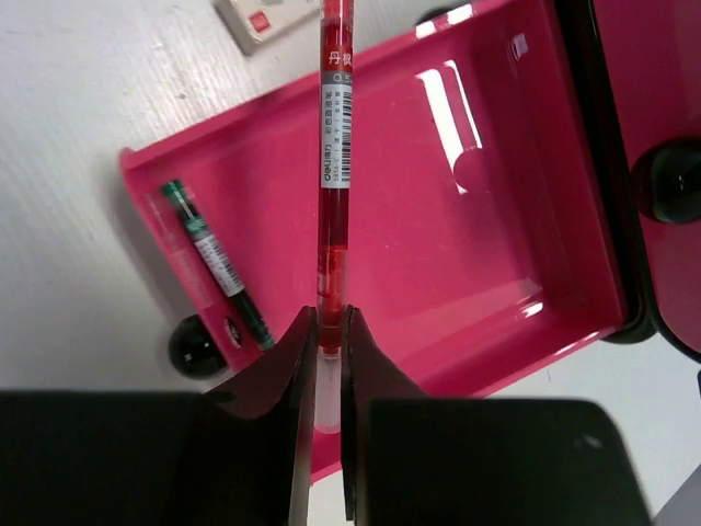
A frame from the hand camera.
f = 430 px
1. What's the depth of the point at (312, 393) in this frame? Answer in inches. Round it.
4in
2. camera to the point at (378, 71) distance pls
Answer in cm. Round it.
19cm
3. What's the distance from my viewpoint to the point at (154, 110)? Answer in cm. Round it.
21cm
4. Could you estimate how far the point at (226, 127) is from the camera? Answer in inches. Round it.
7in
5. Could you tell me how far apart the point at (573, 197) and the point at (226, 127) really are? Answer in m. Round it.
0.17m
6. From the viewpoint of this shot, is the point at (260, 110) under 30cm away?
yes
